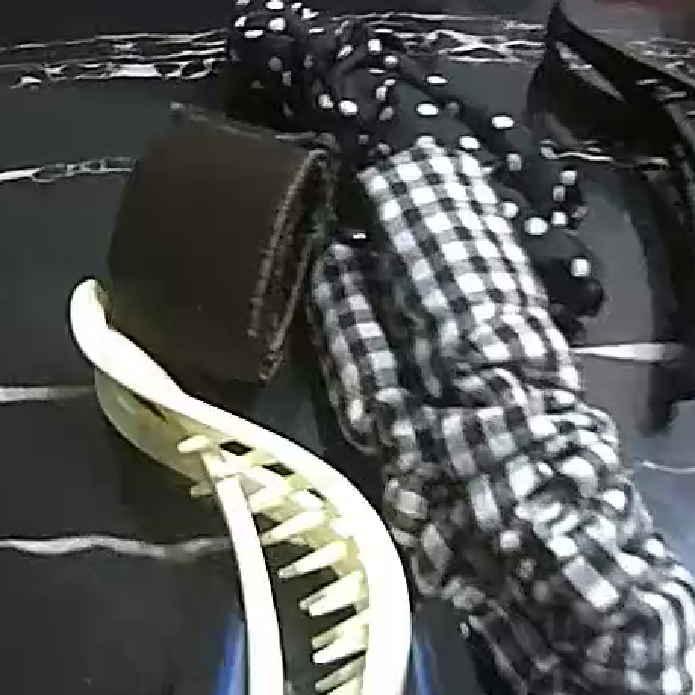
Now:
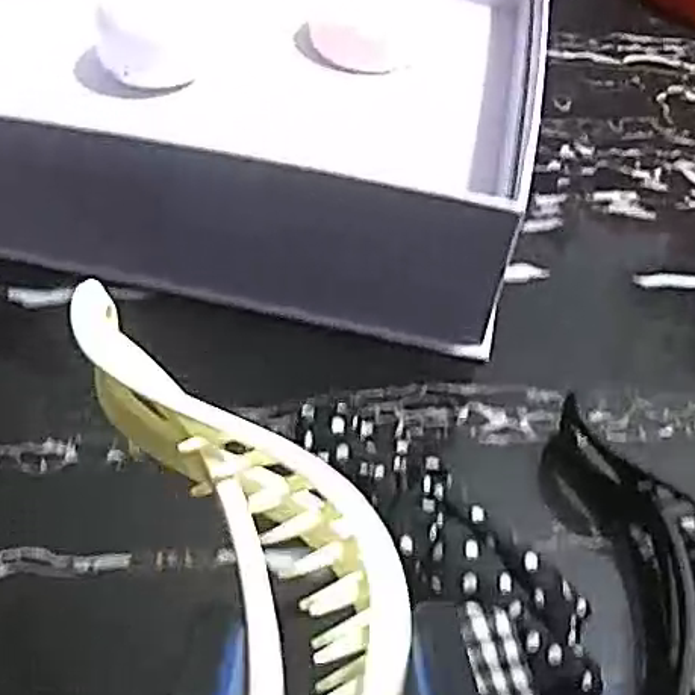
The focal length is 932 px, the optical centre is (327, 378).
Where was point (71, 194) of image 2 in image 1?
out of view
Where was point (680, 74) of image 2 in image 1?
out of view
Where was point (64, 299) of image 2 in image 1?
out of view
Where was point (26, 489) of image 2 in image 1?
out of view
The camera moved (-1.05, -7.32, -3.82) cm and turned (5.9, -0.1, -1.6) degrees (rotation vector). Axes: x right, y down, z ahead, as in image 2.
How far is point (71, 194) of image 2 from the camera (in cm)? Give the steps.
Same point in image 1: out of view, so can't triangulate
Depth ≈ 27.1 cm
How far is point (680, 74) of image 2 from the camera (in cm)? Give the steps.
Same point in image 1: out of view, so can't triangulate
Depth ≈ 41.0 cm
